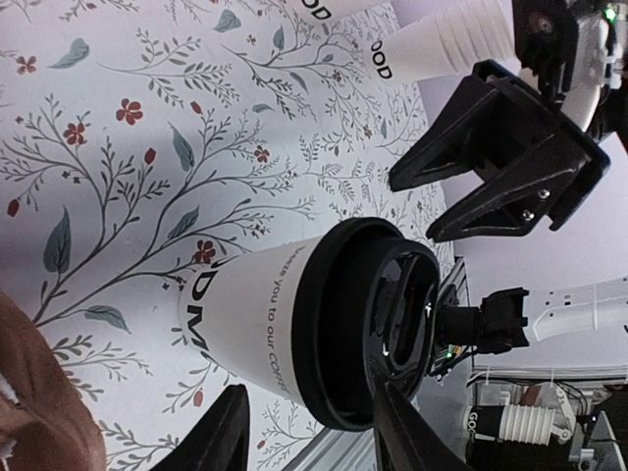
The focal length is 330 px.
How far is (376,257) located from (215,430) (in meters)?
0.07

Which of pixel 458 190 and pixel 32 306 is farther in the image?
pixel 458 190

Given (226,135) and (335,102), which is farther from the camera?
(335,102)

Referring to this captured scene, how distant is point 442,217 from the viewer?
145 mm

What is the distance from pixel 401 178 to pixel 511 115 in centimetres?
7.4

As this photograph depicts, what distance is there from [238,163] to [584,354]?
77.5cm

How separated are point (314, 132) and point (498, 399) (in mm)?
896

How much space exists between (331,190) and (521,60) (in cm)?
20.8

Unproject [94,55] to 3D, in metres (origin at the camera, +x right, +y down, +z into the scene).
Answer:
(-0.124, -0.100, 0.145)

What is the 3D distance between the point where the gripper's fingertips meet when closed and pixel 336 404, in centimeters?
1.6

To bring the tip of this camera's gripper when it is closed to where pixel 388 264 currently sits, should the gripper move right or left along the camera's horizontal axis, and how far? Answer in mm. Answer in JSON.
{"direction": "right", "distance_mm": 27}

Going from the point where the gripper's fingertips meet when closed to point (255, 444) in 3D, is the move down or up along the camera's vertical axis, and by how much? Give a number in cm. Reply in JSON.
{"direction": "down", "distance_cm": 10.3}

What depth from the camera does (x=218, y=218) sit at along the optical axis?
20.9 cm

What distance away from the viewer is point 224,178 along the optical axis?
215 mm

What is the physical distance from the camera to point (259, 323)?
0.389ft

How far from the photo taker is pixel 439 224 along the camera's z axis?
144 millimetres

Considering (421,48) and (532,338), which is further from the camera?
(532,338)

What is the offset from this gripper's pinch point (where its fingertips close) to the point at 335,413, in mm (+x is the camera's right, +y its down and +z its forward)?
(8, 10, 8)

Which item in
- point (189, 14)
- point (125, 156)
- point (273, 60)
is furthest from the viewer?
point (273, 60)

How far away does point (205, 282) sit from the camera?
0.557 feet

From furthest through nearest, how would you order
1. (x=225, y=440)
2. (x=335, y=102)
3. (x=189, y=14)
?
(x=335, y=102) > (x=189, y=14) > (x=225, y=440)

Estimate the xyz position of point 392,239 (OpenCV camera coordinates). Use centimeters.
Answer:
(3.0, 0.3, 12.3)

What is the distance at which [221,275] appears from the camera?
16.2 centimetres

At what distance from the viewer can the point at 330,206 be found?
0.30 meters

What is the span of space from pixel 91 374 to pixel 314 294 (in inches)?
4.98

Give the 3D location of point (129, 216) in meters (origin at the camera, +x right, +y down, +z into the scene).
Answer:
(-0.098, -0.008, 0.162)

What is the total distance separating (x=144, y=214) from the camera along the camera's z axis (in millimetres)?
169
